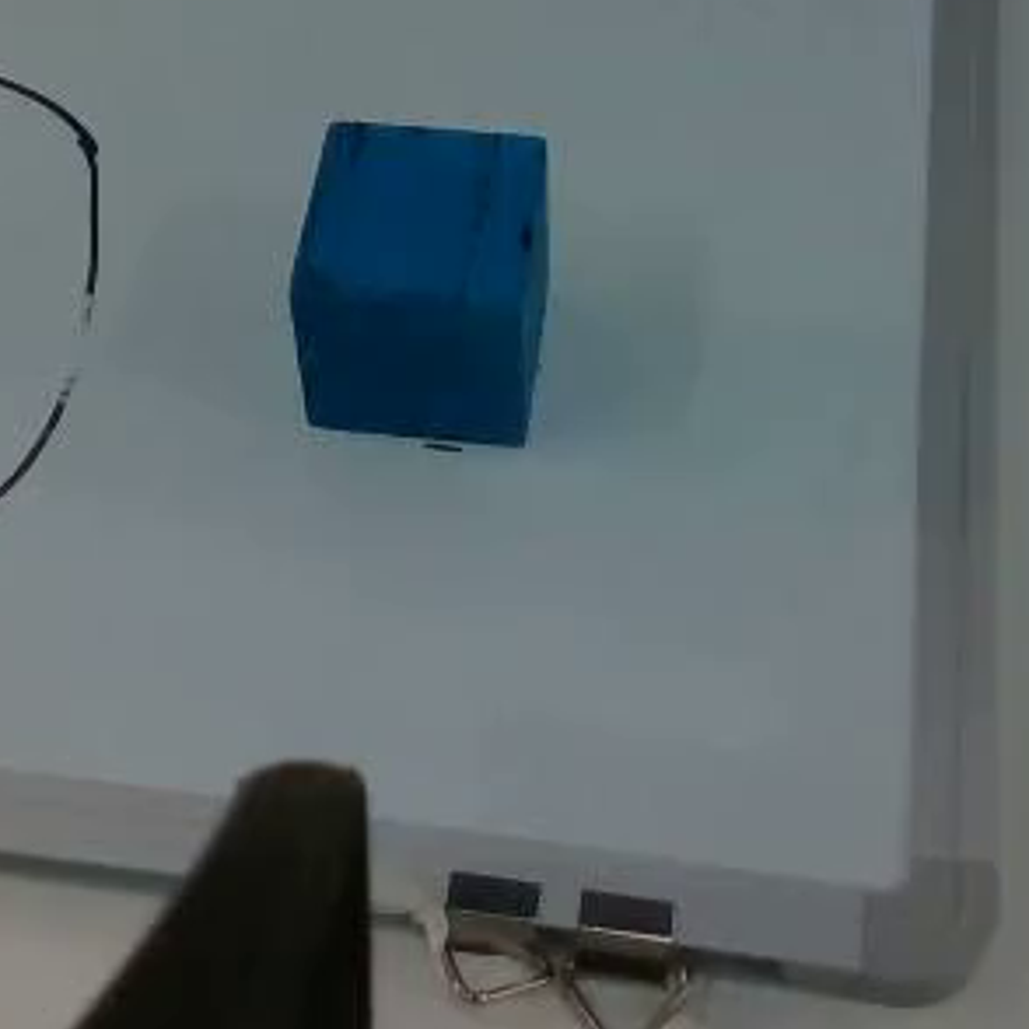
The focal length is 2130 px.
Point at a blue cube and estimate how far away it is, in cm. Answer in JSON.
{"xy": [418, 278], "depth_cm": 43.6}
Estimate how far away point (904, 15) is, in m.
0.559
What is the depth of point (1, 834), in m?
0.416
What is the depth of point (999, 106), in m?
0.541
